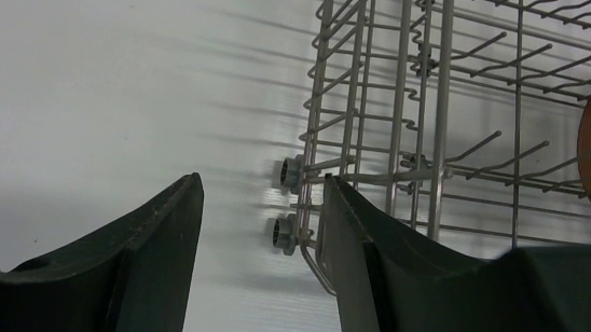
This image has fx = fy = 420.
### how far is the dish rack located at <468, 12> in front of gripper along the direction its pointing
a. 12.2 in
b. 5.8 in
a

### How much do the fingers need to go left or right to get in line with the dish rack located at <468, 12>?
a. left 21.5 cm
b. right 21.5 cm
b

